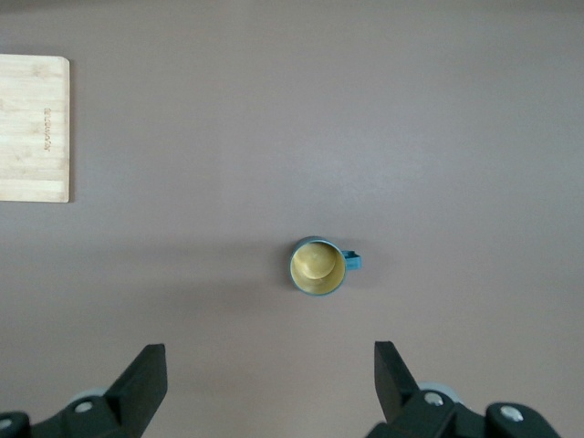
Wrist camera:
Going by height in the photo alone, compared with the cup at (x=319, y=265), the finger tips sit lower.
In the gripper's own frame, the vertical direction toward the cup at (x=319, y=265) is down.
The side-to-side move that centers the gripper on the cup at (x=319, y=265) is 5.8 centimeters to the right.
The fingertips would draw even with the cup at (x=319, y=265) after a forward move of 42.8 centimeters.
